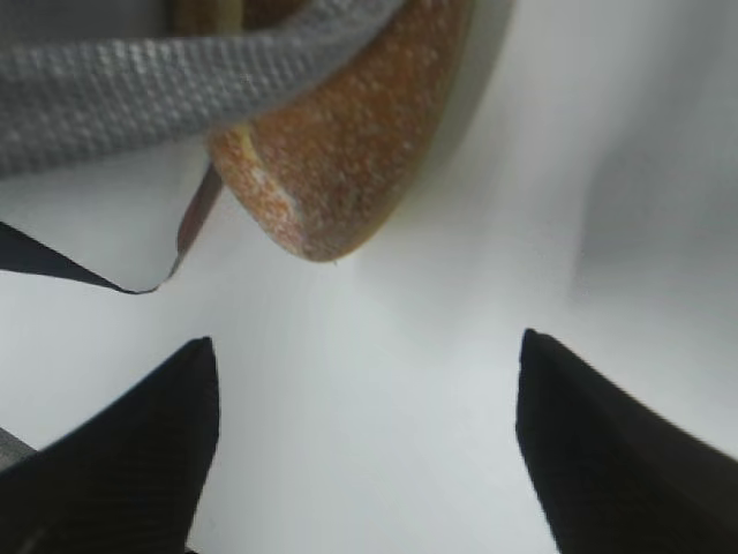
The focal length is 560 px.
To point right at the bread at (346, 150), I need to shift 0.4 centimetres to the left and 4.4 centimetres up.
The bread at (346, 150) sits 11.9 centimetres from the camera.
